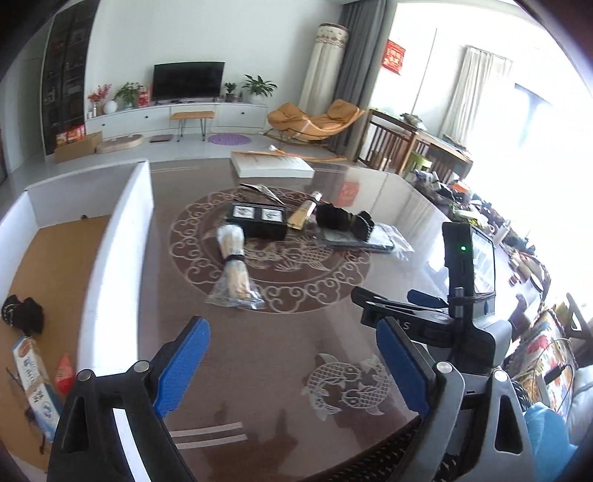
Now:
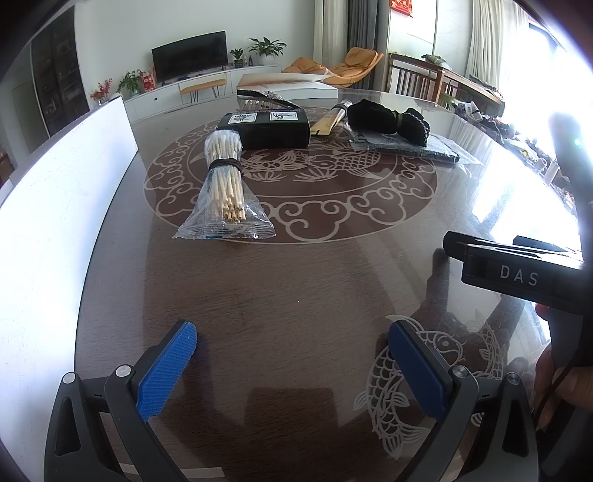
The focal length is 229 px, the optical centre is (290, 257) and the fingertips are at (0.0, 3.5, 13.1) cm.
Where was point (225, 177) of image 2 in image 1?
[238, 270]
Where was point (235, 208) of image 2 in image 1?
[245, 292]
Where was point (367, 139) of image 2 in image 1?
[326, 236]
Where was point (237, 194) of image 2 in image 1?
[245, 283]
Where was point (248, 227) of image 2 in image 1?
[251, 302]
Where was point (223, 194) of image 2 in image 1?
[238, 282]
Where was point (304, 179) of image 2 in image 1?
[281, 269]
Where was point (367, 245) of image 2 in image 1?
[313, 316]
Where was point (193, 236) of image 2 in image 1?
[219, 304]
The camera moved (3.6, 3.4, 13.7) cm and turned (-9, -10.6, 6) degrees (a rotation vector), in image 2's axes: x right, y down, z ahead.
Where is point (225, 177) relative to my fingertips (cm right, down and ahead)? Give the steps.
Match in image 1: (238, 270)
Lens distortion: too large to triangulate
Depth by eye ~ 15.9 cm
Right of the camera ~ -4.9 cm
Down from the camera ~ -5.9 cm
From the fingertips = (right, down, depth) - fingertips = (-4.9, -5.9, 15.9) - (0.0, 3.5, 13.1) = (-4.9, -9.4, 2.8) cm
Would closing now pinch that exact spot? no
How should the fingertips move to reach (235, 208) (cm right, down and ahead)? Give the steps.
Match in image 1: (245, 292)
Lens distortion: small
Corrected for the turn = (245, 292) rotated by (9, 10.6, -6) degrees = (290, 258)
Parallax in x = 290 - 235 = 55 px
Pixels from centre = 290 - 290 = 0 px
Depth = (focal length * move right - pixels from centre * move ahead) / parallax = (229 * 3.6 - 0 * 13.7) / 55 = (824.4 - 0) / 55 = 824.4 / 55 = 15.0 cm
Right of the camera = (x - centre x) * depth / focal length = (235 - 290) * 15.0 / 229 = -3.6 cm
Down from the camera = (y - centre y) * depth / focal length = (208 - 257) * 15.0 / 229 = -3.2 cm
From the fingertips = (right, down, depth) - fingertips = (-3.6, -3.2, 15.0) - (0.0, 3.5, 13.1) = (-3.6, -6.7, 1.9) cm
Would closing now pinch that exact spot? no
